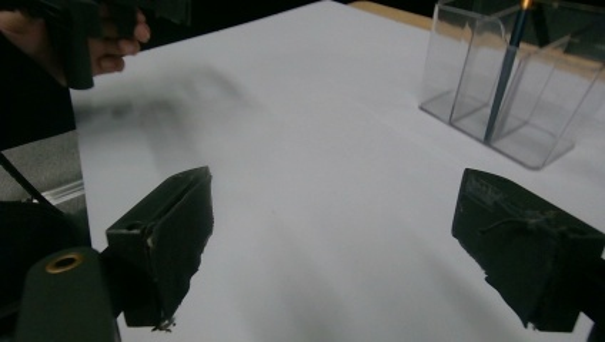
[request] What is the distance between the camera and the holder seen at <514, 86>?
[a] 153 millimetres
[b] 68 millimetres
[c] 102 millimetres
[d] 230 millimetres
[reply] [d]
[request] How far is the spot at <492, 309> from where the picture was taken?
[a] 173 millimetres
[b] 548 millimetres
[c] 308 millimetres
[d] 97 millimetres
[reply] [a]
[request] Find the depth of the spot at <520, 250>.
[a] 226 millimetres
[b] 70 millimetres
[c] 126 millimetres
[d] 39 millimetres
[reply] [b]
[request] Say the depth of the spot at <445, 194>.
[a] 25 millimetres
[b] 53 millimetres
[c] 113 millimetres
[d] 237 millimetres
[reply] [d]
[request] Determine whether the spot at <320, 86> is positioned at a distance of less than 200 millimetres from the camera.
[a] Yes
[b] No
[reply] [b]
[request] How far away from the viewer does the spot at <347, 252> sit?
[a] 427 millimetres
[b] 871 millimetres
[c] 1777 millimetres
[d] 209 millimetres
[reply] [d]
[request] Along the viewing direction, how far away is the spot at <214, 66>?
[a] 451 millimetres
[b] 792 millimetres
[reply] [a]
